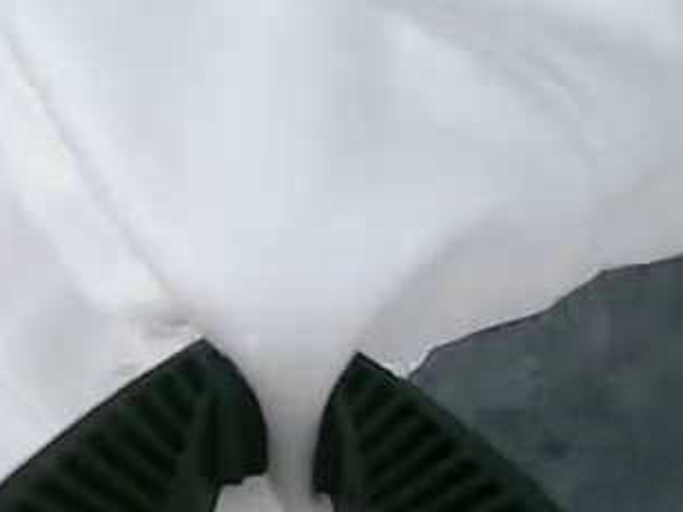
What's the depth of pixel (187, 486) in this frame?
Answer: 10.4cm
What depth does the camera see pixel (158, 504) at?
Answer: 10.0cm
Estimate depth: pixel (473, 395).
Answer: 24.0cm
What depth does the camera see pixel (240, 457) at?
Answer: 12.3cm
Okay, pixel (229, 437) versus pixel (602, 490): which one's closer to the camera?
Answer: Pixel (229, 437)
